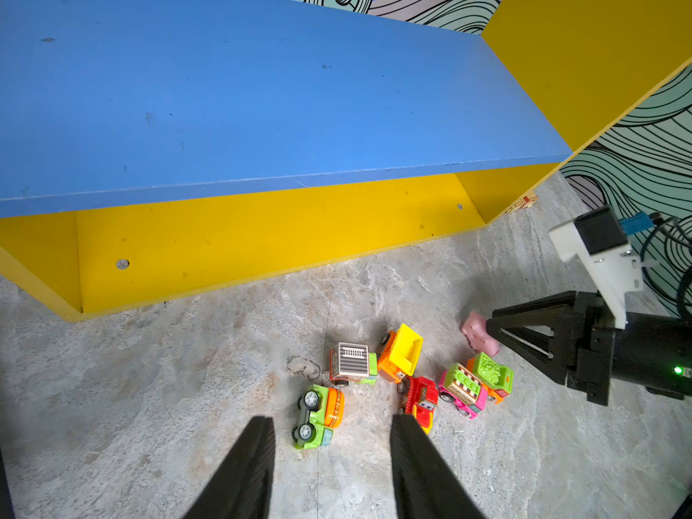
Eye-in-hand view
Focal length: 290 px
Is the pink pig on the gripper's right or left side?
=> Right
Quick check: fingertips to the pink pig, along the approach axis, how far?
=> 0.201m
